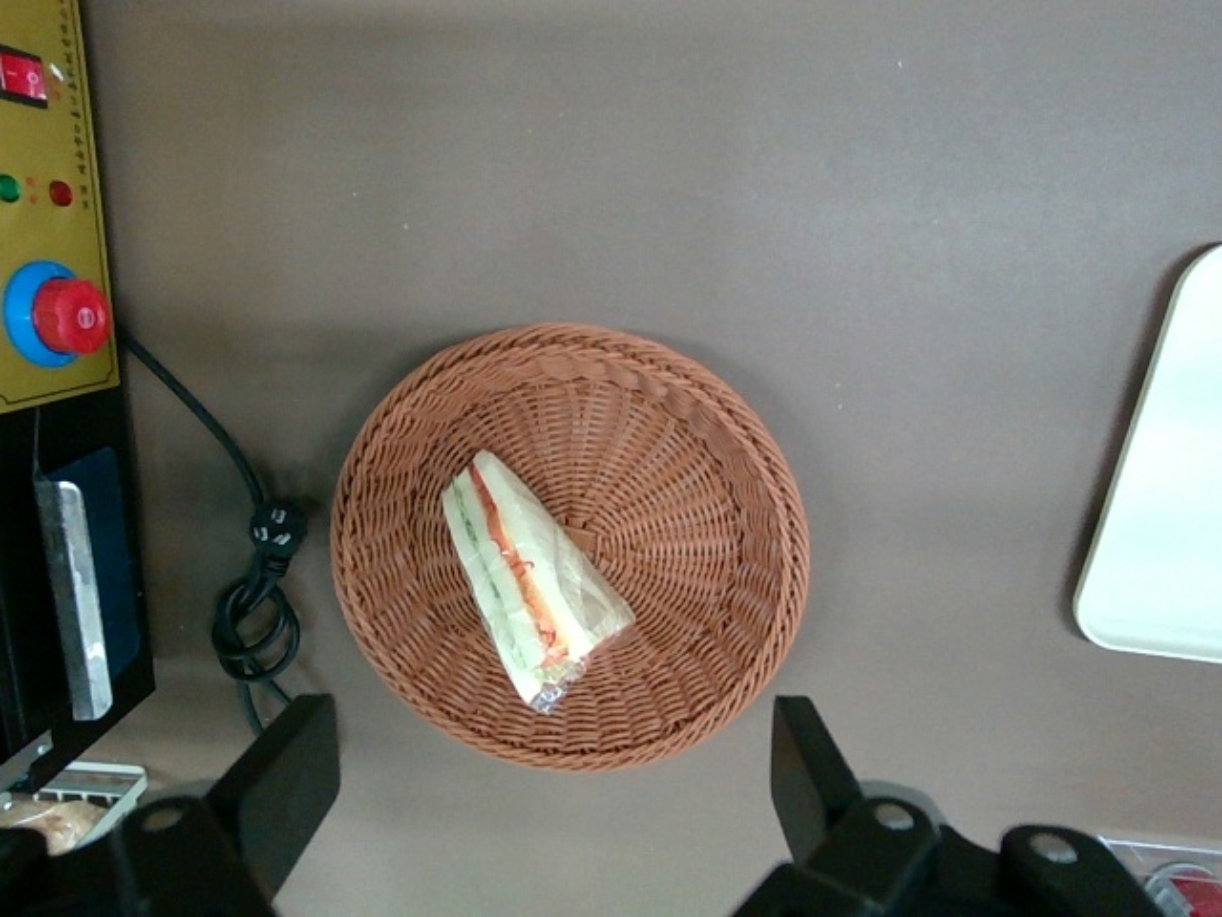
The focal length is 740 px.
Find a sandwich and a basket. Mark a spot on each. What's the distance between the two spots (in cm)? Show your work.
Sandwich: pixel (526, 575), depth ≈ 41.4 cm
Basket: pixel (667, 480), depth ≈ 48.0 cm
Gap across the image ≈ 9.8 cm
Depth gap = 48.0 - 41.4 = 6.6 cm
Straight-line distance = √(gap across the image² + depth gap²) = √(9.8² + 6.6²) = 11.8 cm
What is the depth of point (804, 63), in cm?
41.5
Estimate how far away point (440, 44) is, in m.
0.423
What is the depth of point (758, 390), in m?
0.467
